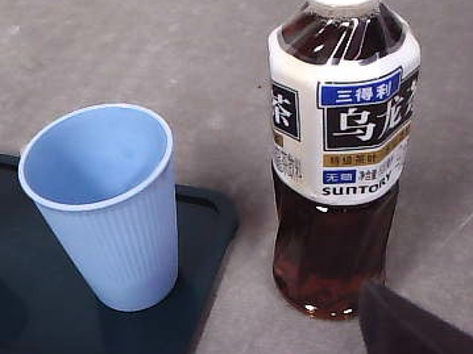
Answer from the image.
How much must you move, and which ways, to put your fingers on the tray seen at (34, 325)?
left by 76 mm; down by 154 mm; forward by 199 mm
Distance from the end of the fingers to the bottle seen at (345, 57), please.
145 mm
